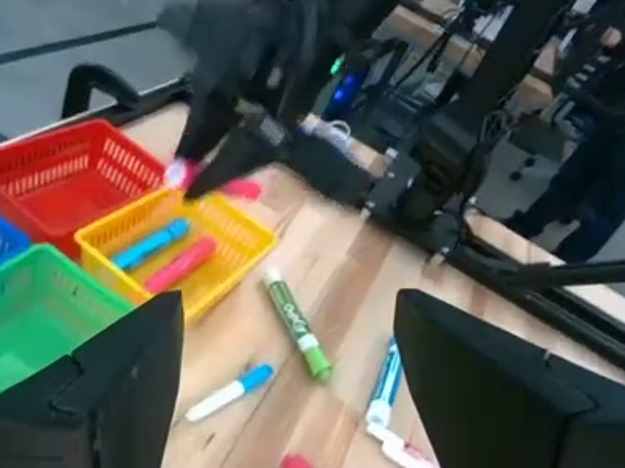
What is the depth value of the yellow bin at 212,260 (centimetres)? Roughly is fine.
Around 50 centimeters
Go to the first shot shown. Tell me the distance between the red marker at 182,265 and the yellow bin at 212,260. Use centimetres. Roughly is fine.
Around 5 centimeters
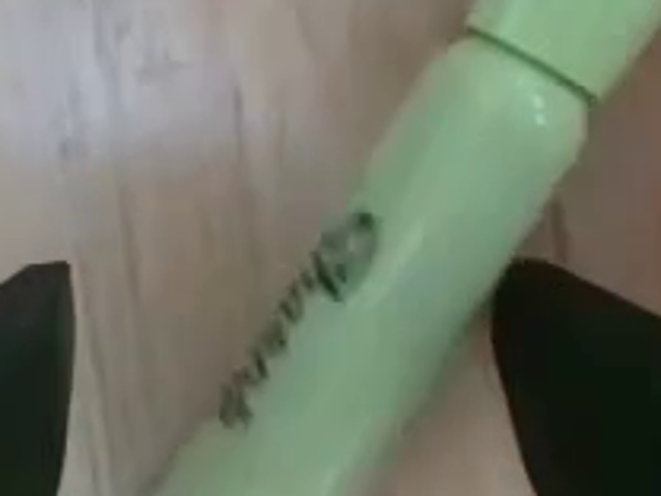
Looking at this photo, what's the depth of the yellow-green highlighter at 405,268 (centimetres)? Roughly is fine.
Around 10 centimeters
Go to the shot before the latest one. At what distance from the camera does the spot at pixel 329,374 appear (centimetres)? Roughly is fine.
Around 45 centimeters
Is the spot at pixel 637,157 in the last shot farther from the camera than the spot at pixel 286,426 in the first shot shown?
No
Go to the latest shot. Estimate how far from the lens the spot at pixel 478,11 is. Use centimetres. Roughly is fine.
Around 10 centimeters
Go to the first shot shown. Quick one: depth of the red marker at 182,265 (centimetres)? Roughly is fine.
Around 46 centimeters
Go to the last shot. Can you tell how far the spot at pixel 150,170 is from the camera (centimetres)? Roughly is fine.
Around 11 centimeters
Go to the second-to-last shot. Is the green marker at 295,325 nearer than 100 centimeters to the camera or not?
Yes
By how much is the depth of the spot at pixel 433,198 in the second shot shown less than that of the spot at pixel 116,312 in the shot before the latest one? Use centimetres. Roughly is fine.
25 centimeters
